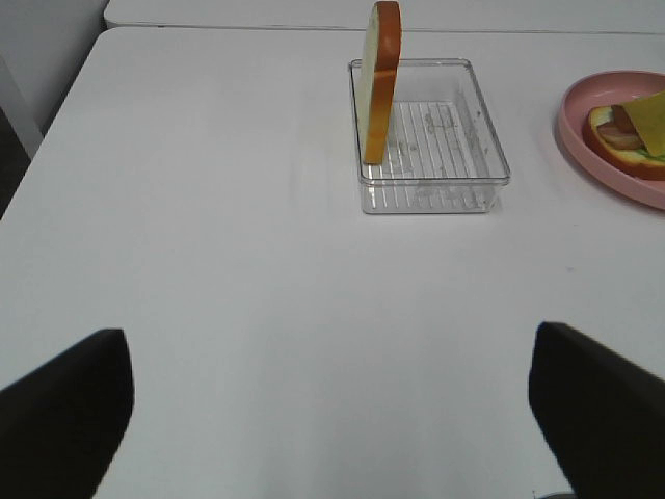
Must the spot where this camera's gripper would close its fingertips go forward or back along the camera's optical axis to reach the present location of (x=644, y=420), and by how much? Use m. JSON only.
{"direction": "back", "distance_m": 0.038}

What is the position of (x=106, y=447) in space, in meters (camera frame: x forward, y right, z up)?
(0.108, -0.047, -0.046)

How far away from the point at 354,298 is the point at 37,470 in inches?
13.42

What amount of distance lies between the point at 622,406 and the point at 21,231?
49.4 cm

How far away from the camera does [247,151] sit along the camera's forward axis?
1.756 ft

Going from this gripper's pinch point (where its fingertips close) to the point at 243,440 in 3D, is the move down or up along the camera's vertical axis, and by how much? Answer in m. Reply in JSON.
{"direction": "down", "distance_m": 0.111}

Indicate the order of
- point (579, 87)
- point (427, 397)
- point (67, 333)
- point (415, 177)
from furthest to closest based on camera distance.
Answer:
point (579, 87), point (415, 177), point (67, 333), point (427, 397)

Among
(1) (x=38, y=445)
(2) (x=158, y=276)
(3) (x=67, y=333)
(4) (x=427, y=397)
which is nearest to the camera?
(1) (x=38, y=445)

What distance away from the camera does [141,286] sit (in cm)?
42.3

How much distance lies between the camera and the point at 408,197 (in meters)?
0.469

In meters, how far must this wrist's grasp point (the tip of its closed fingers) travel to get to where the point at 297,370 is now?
0.268

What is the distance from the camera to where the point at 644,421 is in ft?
0.270

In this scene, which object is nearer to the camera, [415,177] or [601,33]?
[415,177]

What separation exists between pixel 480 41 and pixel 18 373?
2.078ft

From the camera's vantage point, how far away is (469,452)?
34.2cm

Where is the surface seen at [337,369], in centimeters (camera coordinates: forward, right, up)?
(37.8, 0.5, -10.5)

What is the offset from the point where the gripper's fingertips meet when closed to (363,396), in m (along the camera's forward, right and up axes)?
(0.244, 0.023, -0.089)

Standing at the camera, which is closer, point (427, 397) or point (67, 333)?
point (427, 397)

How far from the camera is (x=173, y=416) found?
1.163 feet

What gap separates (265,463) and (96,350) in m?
0.265

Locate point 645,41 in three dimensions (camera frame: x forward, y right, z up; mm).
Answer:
(689, 420, 248)

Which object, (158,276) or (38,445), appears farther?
(158,276)

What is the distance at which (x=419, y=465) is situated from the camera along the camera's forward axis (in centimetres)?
33.6

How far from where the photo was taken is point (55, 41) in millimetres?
622

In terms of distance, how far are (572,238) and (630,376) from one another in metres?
0.408

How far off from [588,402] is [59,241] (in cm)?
45.6

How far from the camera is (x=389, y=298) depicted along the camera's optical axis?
41.9 centimetres
